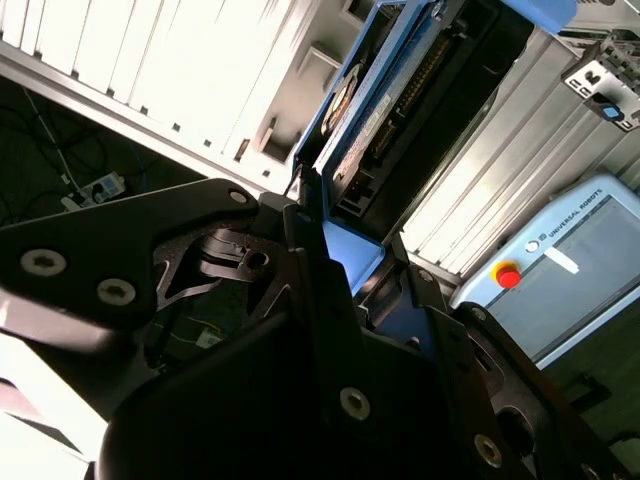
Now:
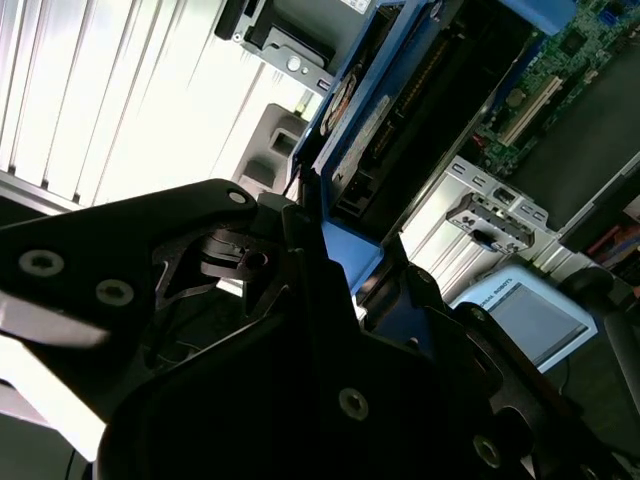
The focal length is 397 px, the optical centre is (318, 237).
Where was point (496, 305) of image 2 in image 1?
[578, 225]
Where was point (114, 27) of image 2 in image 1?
out of view
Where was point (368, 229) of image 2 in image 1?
moved
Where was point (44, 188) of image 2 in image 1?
[74, 78]
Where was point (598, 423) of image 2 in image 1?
[624, 407]
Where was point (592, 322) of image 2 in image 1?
out of view
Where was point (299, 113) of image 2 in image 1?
out of view
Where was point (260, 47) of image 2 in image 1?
out of view
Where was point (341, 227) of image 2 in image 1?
moved
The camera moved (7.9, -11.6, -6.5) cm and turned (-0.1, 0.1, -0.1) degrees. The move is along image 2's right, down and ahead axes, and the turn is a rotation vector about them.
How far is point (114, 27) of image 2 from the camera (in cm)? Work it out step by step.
In image 1: out of view, so can't triangulate
Estimated depth ≈ 41.3 cm
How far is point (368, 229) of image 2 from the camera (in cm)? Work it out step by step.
In image 1: it moved, so can't triangulate
Estimated depth ≈ 13.5 cm
